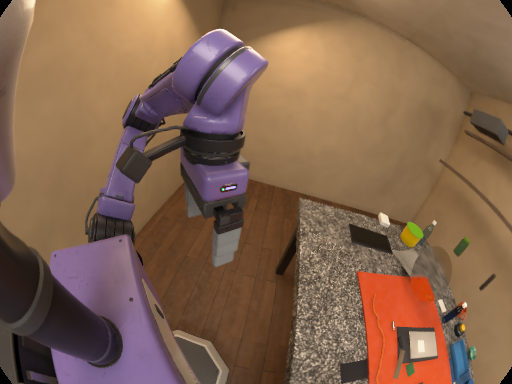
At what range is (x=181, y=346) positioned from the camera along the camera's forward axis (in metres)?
0.70

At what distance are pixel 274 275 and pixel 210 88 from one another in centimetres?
160.9

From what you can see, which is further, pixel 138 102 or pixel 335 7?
pixel 335 7

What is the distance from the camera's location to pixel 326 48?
1.63 meters

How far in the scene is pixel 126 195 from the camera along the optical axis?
0.33 metres

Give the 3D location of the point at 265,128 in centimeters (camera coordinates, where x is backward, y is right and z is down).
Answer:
(-231.9, 12.3, -82.0)

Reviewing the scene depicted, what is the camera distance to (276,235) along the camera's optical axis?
1919mm

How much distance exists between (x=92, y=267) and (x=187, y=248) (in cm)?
147.9

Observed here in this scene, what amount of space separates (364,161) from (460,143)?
5.998 feet

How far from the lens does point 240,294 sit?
4.272 ft

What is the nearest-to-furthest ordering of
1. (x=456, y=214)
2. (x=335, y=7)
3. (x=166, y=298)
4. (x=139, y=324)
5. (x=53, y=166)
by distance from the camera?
(x=139, y=324), (x=53, y=166), (x=166, y=298), (x=335, y=7), (x=456, y=214)

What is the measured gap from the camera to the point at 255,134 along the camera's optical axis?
238.6 cm

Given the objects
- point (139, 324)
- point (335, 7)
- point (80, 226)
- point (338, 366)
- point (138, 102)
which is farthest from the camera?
point (335, 7)

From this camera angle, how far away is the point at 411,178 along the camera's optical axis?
2.21 m

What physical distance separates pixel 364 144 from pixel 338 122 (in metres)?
0.48

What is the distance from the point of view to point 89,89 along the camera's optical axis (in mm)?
629

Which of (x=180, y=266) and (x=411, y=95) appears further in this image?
(x=411, y=95)

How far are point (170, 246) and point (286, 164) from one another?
179.0 centimetres

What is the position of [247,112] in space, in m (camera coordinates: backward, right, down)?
(-2.244, -0.109, -1.017)

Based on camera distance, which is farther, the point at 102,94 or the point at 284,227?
the point at 284,227

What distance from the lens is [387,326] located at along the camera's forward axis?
49.9 centimetres

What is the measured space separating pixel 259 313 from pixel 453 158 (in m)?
3.43

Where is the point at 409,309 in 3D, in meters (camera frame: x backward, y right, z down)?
(-0.557, 0.744, 0.569)
